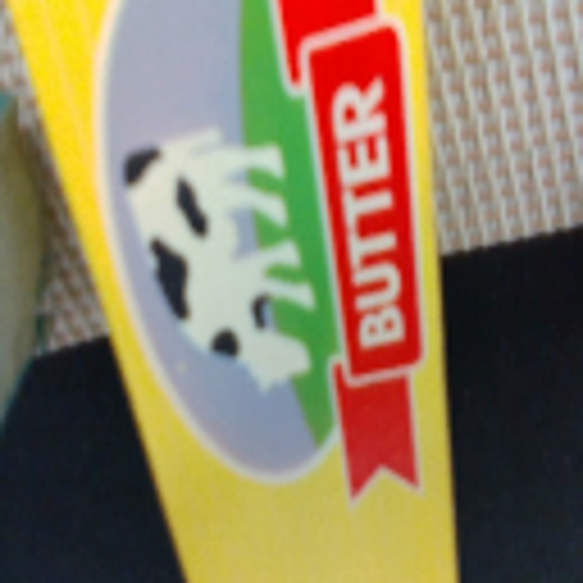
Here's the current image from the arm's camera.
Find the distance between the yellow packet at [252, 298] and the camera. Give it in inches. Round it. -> The yellow packet at [252, 298] sits about 2 inches away.
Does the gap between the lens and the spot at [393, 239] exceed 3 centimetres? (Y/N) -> Y
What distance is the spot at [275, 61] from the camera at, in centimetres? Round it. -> I'd say 4 centimetres.
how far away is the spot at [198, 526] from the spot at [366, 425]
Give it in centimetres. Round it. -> About 2 centimetres.
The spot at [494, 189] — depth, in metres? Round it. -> Estimated at 0.06 metres.
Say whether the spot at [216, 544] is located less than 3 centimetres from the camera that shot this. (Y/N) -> N
